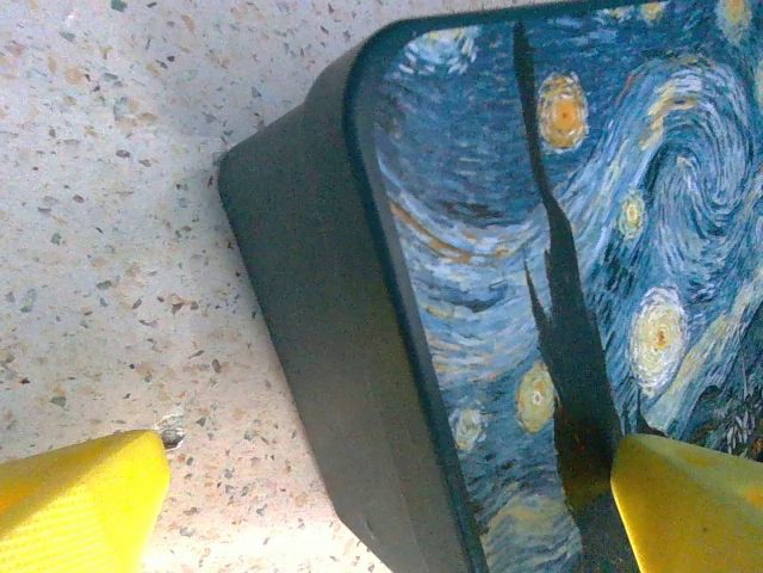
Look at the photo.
Does the hand's line of travel pass the tin near (347, 359) at a distance of 2 inches or less? (Y/N) Answer: Y
